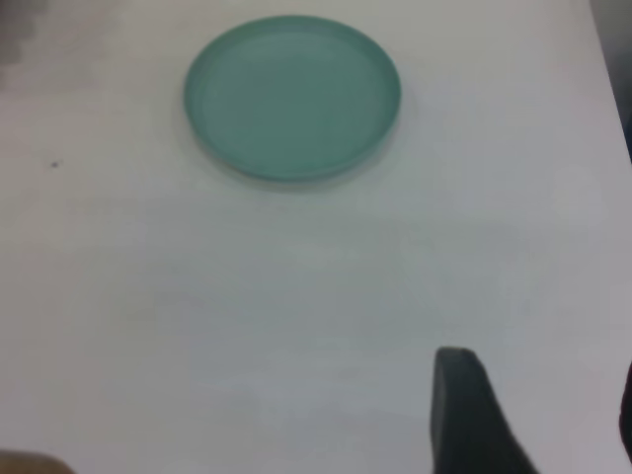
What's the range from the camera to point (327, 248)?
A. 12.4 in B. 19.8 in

B

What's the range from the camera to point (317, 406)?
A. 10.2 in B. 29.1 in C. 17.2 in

C

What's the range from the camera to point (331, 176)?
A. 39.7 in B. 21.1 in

B

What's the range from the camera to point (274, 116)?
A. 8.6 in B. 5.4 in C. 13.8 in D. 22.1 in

D

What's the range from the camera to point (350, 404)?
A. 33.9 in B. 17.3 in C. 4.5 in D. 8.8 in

B

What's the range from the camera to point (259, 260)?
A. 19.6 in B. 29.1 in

A

